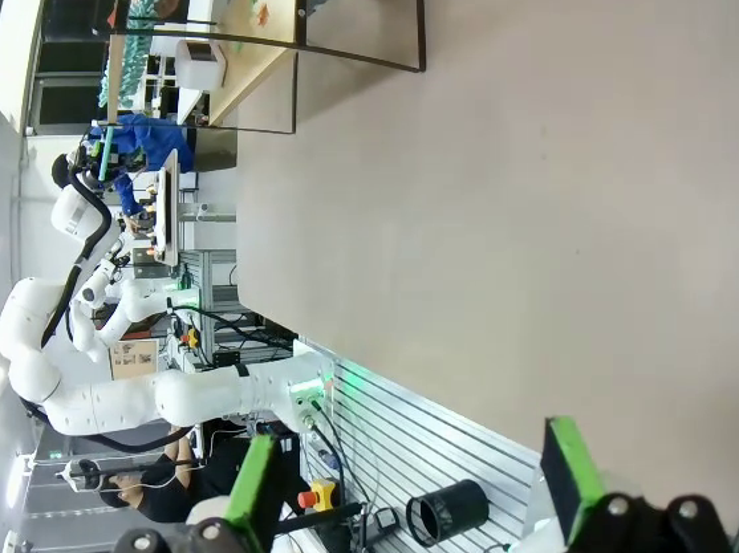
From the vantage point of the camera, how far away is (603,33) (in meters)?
0.324

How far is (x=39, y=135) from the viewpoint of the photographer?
15.120 feet

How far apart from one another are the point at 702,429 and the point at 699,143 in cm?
19.6

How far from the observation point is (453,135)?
49.5 cm

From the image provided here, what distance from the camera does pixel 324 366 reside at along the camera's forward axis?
1085 mm

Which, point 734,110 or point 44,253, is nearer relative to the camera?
point 734,110

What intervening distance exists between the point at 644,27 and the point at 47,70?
5.989 m

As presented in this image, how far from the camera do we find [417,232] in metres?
0.561

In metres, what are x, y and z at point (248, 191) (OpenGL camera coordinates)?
(-0.280, 0.200, -1.094)

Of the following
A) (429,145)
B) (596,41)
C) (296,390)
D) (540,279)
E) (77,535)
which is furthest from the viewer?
(77,535)

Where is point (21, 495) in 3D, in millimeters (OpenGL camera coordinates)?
(-3903, -2414, -4020)

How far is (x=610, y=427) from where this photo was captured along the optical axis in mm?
342

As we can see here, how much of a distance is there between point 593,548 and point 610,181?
0.324 meters

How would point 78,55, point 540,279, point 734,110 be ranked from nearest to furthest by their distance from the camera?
point 734,110
point 540,279
point 78,55

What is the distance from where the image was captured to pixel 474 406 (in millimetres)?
487

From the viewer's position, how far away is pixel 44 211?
4.847m

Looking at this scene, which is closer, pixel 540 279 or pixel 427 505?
pixel 540 279

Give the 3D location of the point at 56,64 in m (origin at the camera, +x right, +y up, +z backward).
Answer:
(-3.529, 2.496, -4.335)

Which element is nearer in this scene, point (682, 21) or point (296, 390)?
point (682, 21)

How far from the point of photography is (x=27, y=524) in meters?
3.663

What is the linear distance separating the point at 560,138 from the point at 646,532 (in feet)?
1.165

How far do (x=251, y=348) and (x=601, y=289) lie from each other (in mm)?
2484

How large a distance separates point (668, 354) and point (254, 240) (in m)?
0.926
